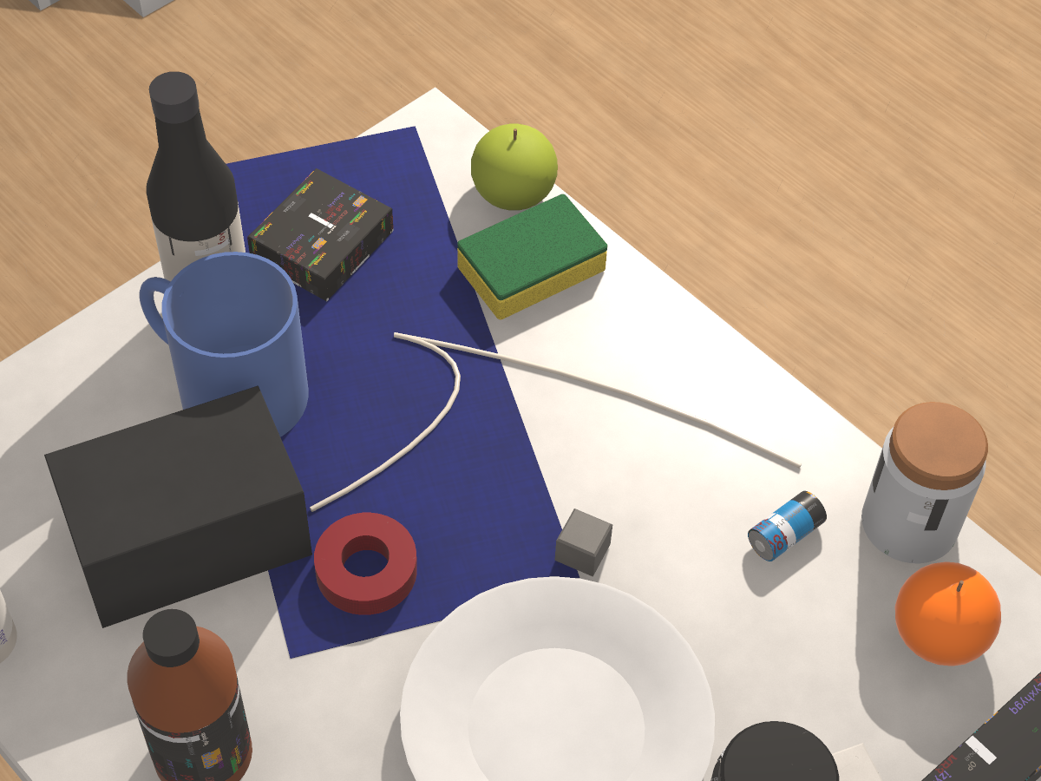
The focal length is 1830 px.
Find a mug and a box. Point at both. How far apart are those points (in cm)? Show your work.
Mug: pixel (232, 322), depth ≈ 131.0 cm
Box: pixel (181, 505), depth ≈ 116.3 cm
Gap across the image ≈ 12.2 cm
Depth gap = 131.0 - 116.3 = 14.7 cm
Distance = sqrt(gap across the image^2 + depth gap^2) = sqrt(12.2^2 + 14.7^2) = 19.1 cm
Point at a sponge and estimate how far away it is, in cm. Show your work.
Location: (531, 256)
Edge pixels: (471, 284), (591, 227)
Apparent span = sqrt((591 - 471)^2 + (284 - 227)^2) = 133 px
True span ≈ 10.1 cm
Distance from the camera = focal length * true span / apparent span = 1830 * 10.1 / 133 = 139.0 cm
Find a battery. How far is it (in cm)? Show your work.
Location: (787, 526)
Edge pixels: (755, 549), (819, 501)
Apparent span = sqrt((819 - 755)^2 + (549 - 501)^2) = 80 px
True span ≈ 5.6 cm
Distance from the camera = focal length * true span / apparent span = 1830 * 5.6 / 80 = 128.1 cm
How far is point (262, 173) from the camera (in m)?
1.44
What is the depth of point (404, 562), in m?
1.21
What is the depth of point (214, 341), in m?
1.32
